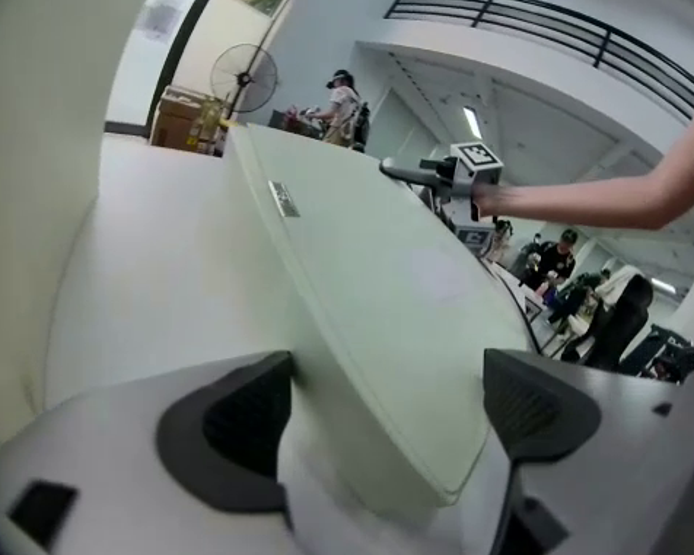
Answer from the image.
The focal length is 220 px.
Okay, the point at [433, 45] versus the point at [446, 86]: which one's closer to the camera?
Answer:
The point at [433, 45] is closer to the camera.
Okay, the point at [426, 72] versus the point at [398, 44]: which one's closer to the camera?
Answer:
The point at [398, 44] is closer to the camera.
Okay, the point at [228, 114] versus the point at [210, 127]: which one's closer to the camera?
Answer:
The point at [210, 127] is closer to the camera.
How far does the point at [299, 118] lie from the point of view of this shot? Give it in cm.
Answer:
Looks like 218 centimetres.
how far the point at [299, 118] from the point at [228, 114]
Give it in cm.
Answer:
About 92 centimetres, straight-line.
